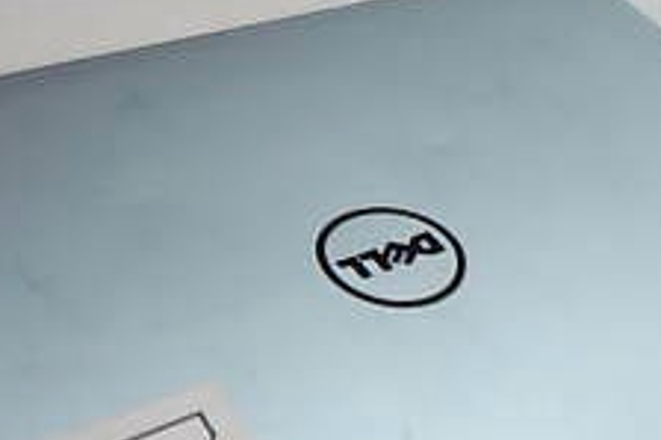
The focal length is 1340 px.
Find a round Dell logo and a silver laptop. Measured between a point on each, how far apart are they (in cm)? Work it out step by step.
Round Dell logo: at (385, 255), depth ≈ 35.9 cm
Silver laptop: at (653, 332), depth ≈ 35.7 cm
Offset in the image plane ≈ 7.5 cm
Depth offset = 35.9 − 35.7 = 0.2 cm
Distance = √(offset in the image plane² + depth offset²) = √(7.5² + 0.2²) = 7.5 cm
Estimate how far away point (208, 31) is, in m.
0.464
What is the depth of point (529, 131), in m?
0.420
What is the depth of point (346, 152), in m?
0.392
